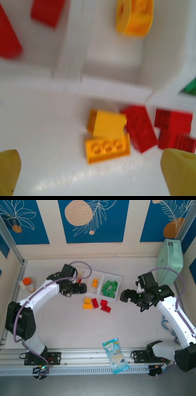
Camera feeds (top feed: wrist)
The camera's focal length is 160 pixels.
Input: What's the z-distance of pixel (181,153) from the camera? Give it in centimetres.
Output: Looks like 8.5 centimetres.
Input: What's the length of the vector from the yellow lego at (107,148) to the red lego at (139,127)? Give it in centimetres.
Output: About 5.3 centimetres apart.
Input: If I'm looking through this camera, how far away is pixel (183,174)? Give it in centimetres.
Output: It's 7.6 centimetres away.
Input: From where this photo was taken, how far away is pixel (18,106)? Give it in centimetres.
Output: Around 19.5 centimetres.
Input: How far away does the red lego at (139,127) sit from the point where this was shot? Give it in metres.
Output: It's roughly 0.226 metres from the lens.
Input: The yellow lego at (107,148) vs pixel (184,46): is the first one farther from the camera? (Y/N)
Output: Y
